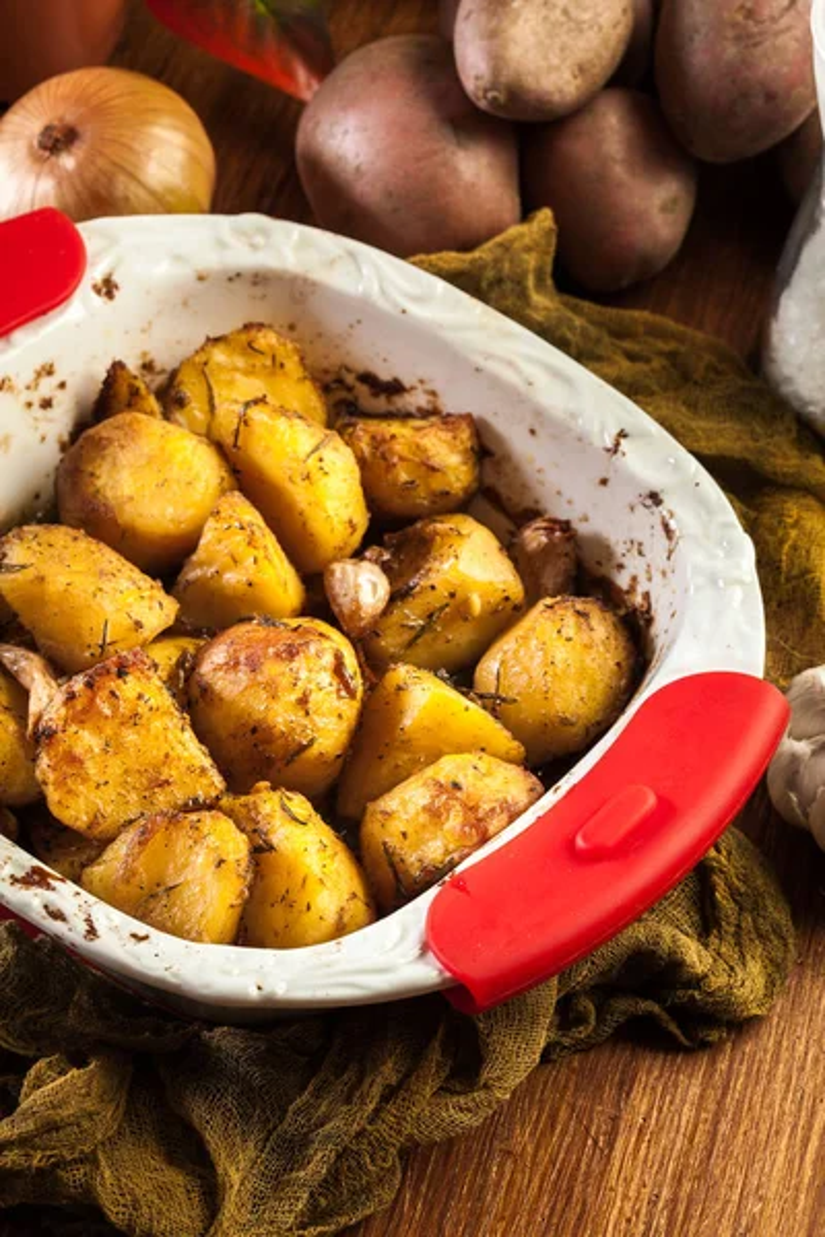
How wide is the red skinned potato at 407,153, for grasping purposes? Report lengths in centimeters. About 6.9 centimeters.
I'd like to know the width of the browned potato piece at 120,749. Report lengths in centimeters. About 5.0 centimeters.
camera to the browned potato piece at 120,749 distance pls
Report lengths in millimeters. About 760 millimeters.
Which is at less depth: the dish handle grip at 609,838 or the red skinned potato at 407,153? The dish handle grip.
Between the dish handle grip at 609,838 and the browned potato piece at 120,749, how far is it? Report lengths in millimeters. About 146 millimeters.
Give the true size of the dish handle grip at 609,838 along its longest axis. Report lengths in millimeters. About 124 millimeters.
